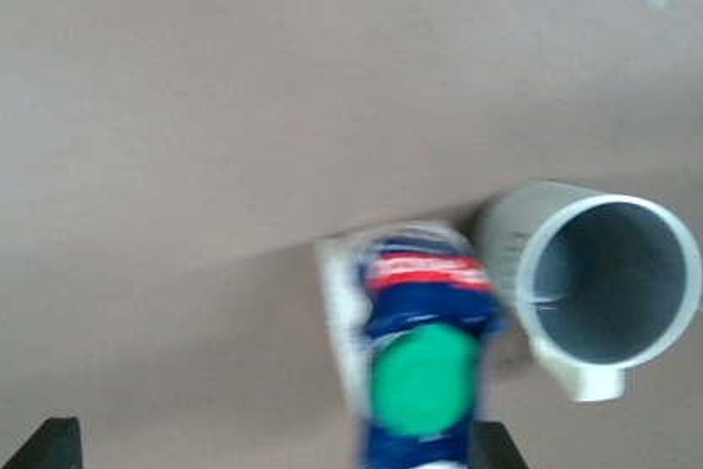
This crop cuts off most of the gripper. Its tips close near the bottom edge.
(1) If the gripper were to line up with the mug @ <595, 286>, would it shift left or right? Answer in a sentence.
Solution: To grasp the mug @ <595, 286>, the jaws have to slide right.
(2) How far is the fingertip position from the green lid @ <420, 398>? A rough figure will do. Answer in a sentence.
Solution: Measured at the fingertips, my distance to the green lid @ <420, 398> is 6cm.
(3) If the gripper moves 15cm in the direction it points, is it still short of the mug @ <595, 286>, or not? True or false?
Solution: true
